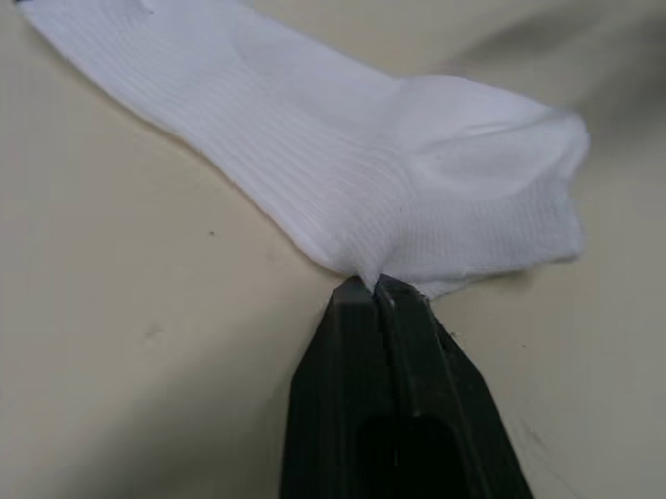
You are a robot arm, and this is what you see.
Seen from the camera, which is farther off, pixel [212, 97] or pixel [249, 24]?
pixel [249, 24]

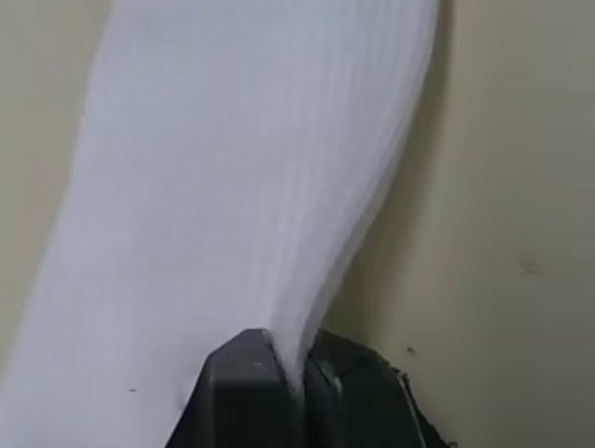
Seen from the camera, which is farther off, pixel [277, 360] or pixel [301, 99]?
pixel [301, 99]

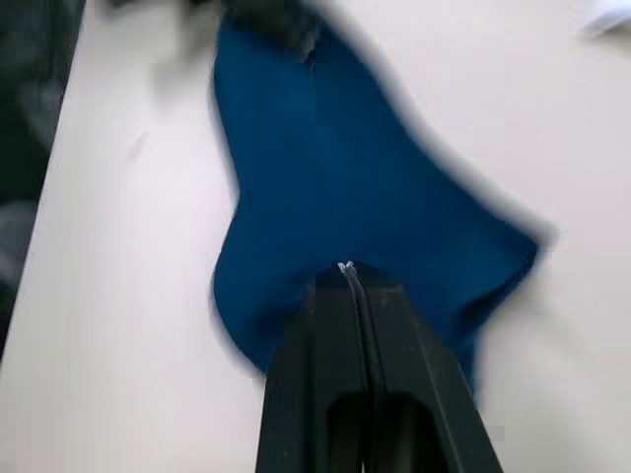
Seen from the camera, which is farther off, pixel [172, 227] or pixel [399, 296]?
pixel [172, 227]

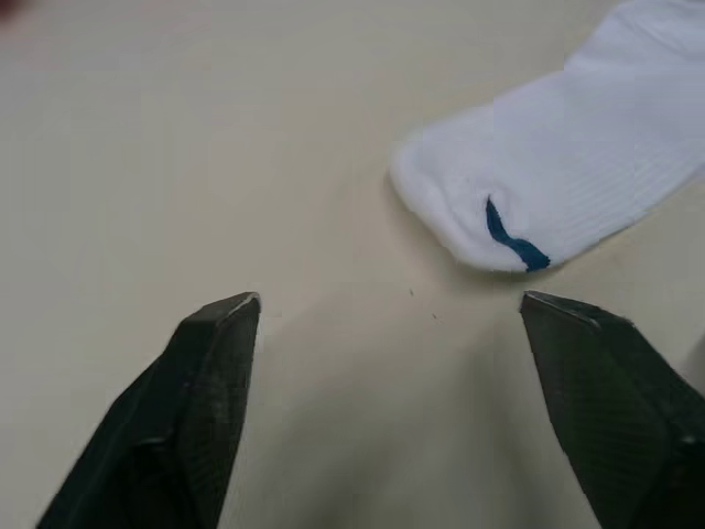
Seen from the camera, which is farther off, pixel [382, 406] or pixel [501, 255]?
pixel [501, 255]

